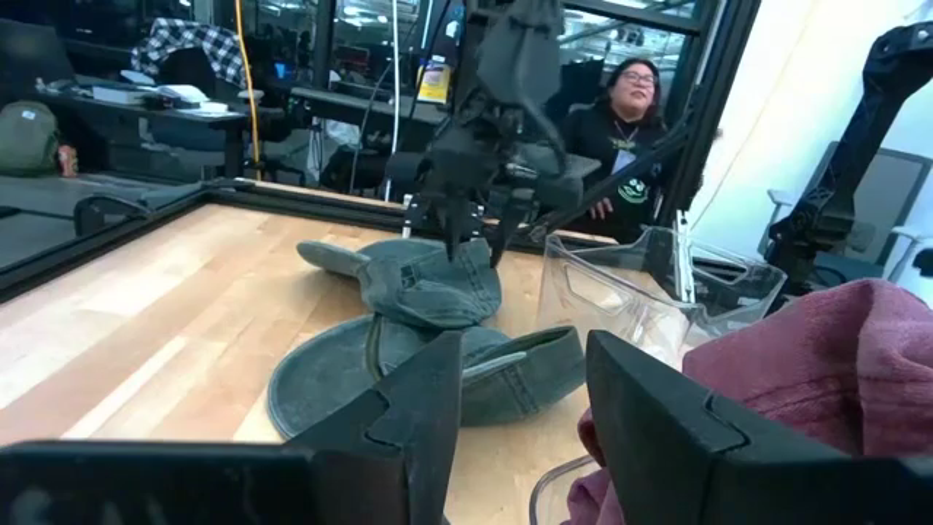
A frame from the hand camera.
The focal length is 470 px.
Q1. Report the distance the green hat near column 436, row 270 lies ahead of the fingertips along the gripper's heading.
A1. 35.0 cm.

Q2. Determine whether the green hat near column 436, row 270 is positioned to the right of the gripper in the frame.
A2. No.

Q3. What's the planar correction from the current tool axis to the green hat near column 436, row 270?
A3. Left: 4.6 cm; down: 10.9 cm.

